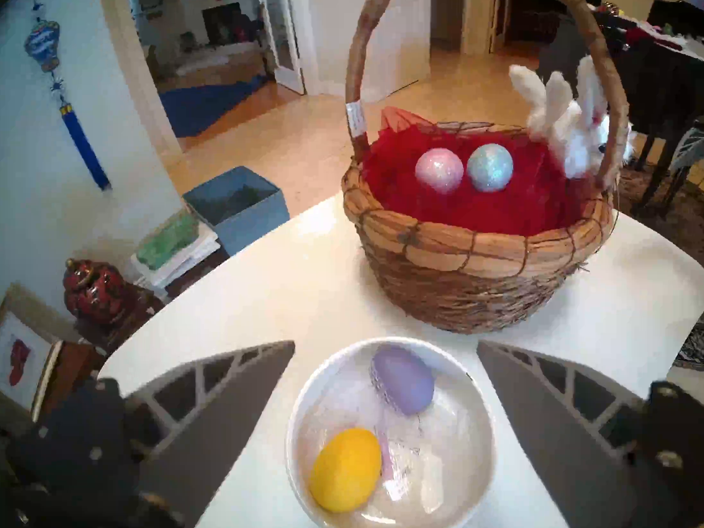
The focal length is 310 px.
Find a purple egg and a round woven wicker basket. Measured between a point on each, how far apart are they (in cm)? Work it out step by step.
Purple egg: pixel (402, 378), depth ≈ 21.7 cm
Round woven wicker basket: pixel (472, 269), depth ≈ 20.8 cm
Difference in the image plane ≈ 9.1 cm
Depth difference = 21.7 - 20.8 = 0.9 cm
Distance = √(difference in the image plane² + depth difference²) = √(9.1² + 0.9²) = 9.1 cm
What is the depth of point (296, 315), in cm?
32.3
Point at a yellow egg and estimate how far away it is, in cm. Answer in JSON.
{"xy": [344, 469], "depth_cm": 17.8}
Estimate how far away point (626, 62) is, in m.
0.784
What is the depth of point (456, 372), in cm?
22.3
